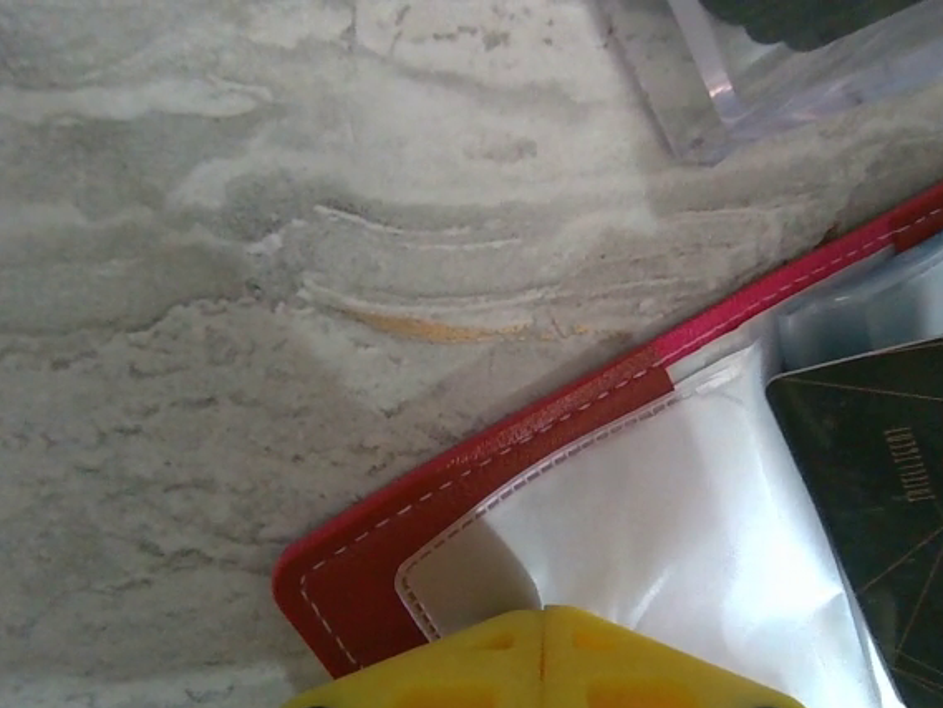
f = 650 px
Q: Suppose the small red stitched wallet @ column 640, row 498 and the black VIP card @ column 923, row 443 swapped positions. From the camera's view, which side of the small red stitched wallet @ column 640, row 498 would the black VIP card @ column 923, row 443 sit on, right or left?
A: left
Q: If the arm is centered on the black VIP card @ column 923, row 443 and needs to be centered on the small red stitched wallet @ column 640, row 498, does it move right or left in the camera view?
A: left
